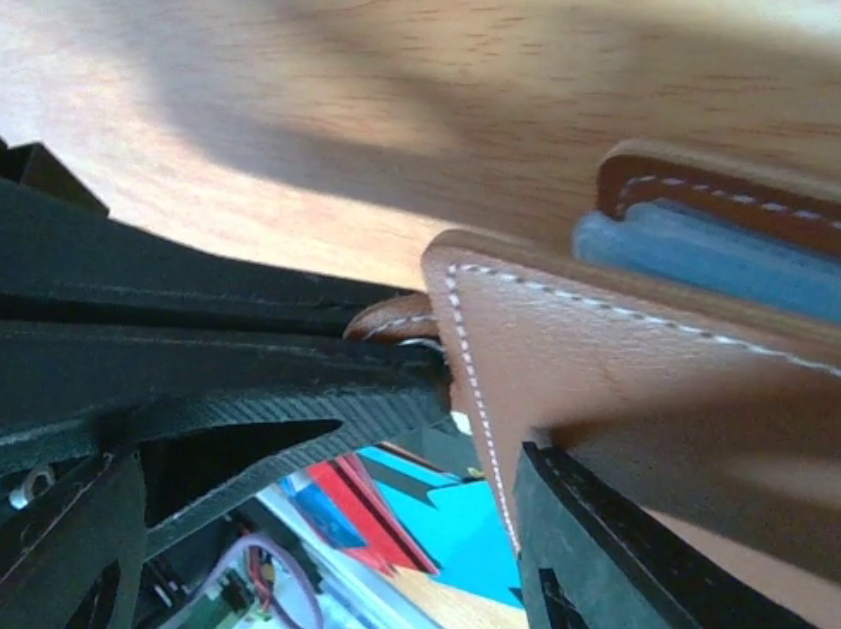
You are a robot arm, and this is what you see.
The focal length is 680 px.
How far is the wallet laterally from where the fingertips are (millimetres)? Leave out the unit. Positive means right. 40
What's the tool-frame vertical offset between the gripper's line and the wallet (millimetres)? Leave out the unit. Count up as positive. 28
